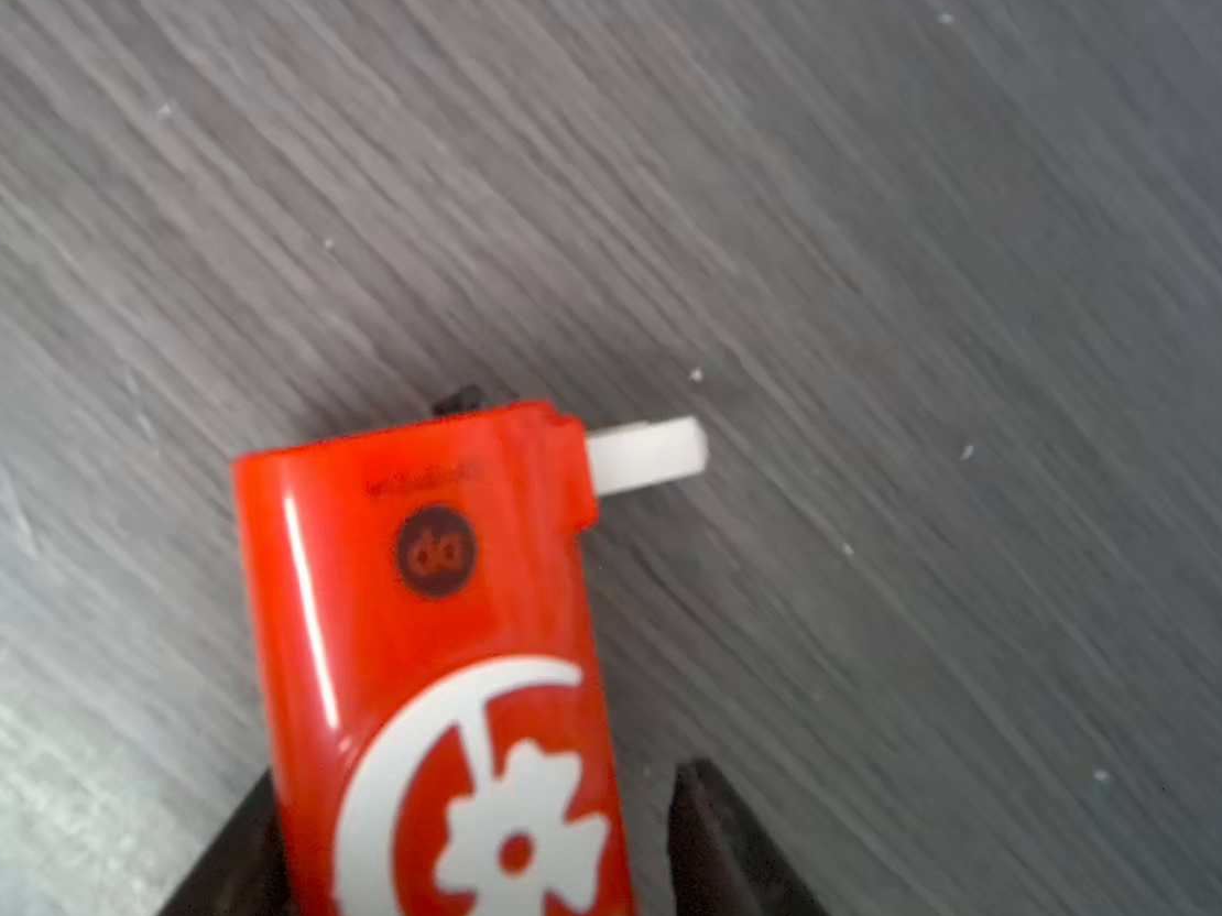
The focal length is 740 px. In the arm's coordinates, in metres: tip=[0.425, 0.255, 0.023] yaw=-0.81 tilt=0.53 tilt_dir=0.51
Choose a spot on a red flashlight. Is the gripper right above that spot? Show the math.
Red flashlight: pixel (403, 795)
Spot straight below the gripper: (511, 794)
Gap right in the image ≈ -0.015 m
Gap up in the image ≈ 0.015 m
Image right, in the arm's axes = (cos(yaw), sin(yaw)) = (cos(-0.81), sin(-0.81)) = (0.689, -0.724)
Image up, in the arm's axes = (-sin(yaw), cos(yaw)) = (0.724, 0.689)
Move = gap right · image right + gap up · image up = -0.015 · (0.689, -0.724) + 0.015 · (0.724, 0.689) = (0.001, 0.021) m
Target = tip + move = (0.425, 0.255) + (0.001, 0.021) = (0.426, 0.276) m
Distance to move = √(0.001² + 0.021²) = 0.021 m
Lined up (within 0.02 m)? 0.021 ≥ 0.02, so no
